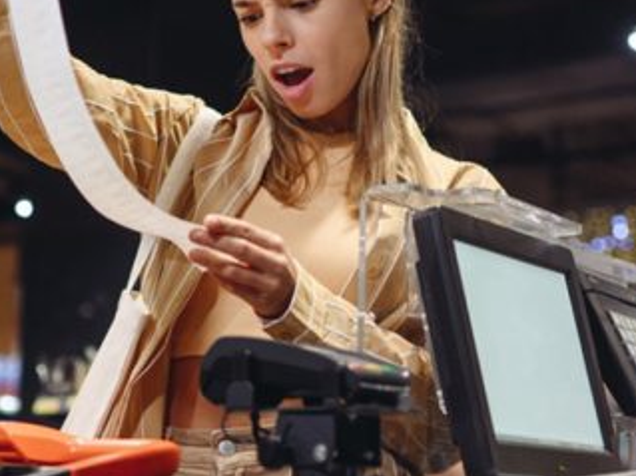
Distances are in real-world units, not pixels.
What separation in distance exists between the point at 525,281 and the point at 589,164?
14.1 meters

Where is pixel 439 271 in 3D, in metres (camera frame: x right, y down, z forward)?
(0.10, 0.03, 1.20)

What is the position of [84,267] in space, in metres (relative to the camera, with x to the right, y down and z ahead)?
(-0.98, 0.13, 6.21)

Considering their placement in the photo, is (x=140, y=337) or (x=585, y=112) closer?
(x=140, y=337)

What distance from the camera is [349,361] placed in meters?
1.06

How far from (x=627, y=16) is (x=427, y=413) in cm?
860

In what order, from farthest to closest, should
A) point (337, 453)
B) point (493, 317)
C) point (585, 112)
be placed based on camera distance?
point (585, 112), point (493, 317), point (337, 453)

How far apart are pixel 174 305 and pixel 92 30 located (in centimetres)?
475

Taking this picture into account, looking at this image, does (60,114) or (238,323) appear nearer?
(60,114)

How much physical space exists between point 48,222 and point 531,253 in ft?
16.7

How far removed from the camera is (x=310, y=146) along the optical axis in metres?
1.83

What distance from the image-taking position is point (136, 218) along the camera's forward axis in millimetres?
1302

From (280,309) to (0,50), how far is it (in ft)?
1.58

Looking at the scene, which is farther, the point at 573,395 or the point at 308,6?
the point at 308,6

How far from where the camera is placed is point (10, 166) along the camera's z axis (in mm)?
15212

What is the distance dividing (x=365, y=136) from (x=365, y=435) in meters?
0.77

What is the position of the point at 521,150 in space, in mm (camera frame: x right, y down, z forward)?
(1905, -829, 14163)

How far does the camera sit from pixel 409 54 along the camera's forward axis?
209cm

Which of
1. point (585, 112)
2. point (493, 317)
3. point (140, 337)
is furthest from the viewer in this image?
point (585, 112)

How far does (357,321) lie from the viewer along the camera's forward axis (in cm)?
138

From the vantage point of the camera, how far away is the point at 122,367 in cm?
166

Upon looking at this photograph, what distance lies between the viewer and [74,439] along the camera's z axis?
119 cm

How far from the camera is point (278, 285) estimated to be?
4.33ft
